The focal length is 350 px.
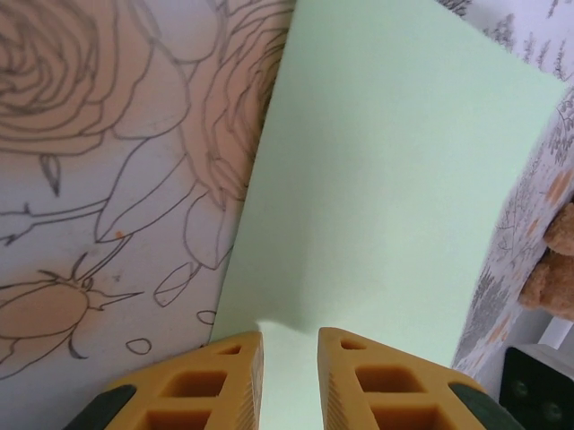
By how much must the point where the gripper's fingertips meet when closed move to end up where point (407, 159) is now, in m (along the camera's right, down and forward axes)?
(0.034, -0.051, 0.009)

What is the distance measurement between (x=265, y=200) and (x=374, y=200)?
0.124ft

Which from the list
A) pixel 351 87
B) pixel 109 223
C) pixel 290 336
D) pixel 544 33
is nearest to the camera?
pixel 109 223

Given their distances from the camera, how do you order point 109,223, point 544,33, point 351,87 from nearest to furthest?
point 109,223
point 351,87
point 544,33

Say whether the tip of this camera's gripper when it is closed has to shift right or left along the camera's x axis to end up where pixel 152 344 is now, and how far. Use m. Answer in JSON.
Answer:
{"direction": "left", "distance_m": 0.029}

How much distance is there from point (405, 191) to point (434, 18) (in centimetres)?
4.7

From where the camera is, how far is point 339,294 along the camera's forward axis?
0.108m

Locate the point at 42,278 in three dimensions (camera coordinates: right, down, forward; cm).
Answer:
(-3.6, 0.9, 5.3)

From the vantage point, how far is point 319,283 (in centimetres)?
9.9

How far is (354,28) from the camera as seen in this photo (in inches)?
2.83

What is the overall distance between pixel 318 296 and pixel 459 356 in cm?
29.7

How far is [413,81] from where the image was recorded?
0.091 metres

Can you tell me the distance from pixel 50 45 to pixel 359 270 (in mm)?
93

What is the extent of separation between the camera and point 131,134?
0.053 m

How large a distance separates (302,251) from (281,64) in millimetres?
44

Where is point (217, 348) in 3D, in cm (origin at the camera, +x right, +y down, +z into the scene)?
(-1.5, 3.0, 7.9)

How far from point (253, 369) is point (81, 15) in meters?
0.066

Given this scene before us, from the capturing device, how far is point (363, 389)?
7.2 centimetres

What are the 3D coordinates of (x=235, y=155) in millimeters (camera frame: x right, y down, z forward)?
(-9, -11, 67)

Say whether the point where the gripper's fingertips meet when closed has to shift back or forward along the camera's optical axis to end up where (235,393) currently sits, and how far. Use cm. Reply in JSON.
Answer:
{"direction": "back", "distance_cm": 3.3}

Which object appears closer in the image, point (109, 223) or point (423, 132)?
point (109, 223)

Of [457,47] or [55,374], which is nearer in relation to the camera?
[55,374]

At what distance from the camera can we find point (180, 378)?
70mm

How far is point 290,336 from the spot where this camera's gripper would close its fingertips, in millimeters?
8

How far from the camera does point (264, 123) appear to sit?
2.67 inches

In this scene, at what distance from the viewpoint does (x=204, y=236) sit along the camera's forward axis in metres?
0.070
